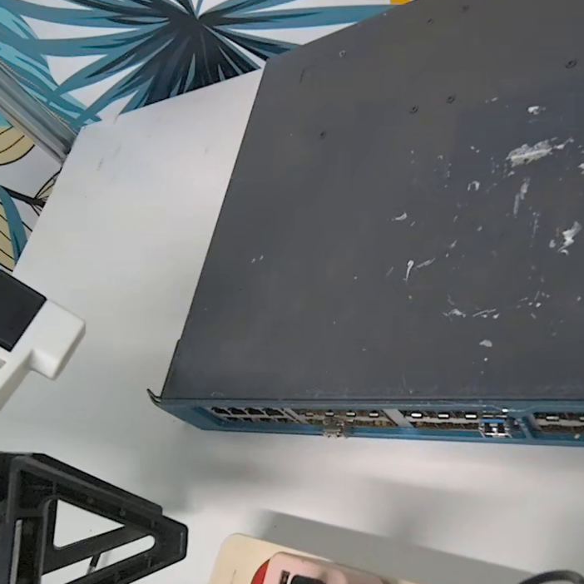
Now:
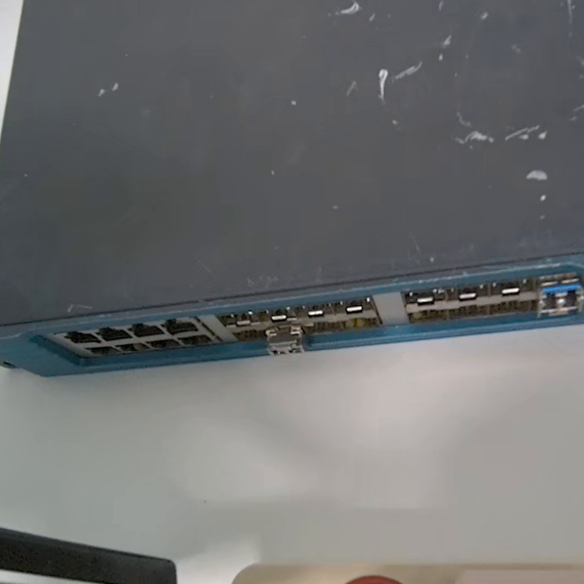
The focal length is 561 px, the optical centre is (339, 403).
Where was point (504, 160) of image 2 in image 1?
[468, 331]
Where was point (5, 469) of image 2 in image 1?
[172, 484]
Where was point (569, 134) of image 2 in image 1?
[512, 317]
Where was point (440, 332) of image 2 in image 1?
[434, 436]
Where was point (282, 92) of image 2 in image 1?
[350, 270]
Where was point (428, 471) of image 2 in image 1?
[410, 531]
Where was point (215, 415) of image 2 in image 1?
[291, 470]
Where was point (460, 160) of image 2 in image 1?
[442, 327]
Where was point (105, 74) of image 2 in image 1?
[258, 249]
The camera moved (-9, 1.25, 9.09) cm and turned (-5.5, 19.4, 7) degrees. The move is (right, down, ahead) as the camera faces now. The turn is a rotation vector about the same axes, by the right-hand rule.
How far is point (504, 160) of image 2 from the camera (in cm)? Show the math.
Match in image 1: (468, 331)
Lens distortion: small, but non-square pixels can throw off triangulation
Depth by eye ≈ 18.2 cm
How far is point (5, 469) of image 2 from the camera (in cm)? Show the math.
Match in image 1: (172, 484)
Lens distortion: small
With the camera's turn undone = (172, 484) rotated by (5.5, -19.4, -7) degrees = (-53, 475)
Shift in x = -53 − 5 = -58 px
Pixels from centre = -53 − 339 = -392 px
Depth = (focal length × move right − pixels from centre × move ahead) ÷ shift = (561 × (-9) − (-392) × 9.09) ÷ (-58) = (-5049 − (-3563.28)) ÷ (-58) = -1485.72 ÷ (-58) = 25.6 cm
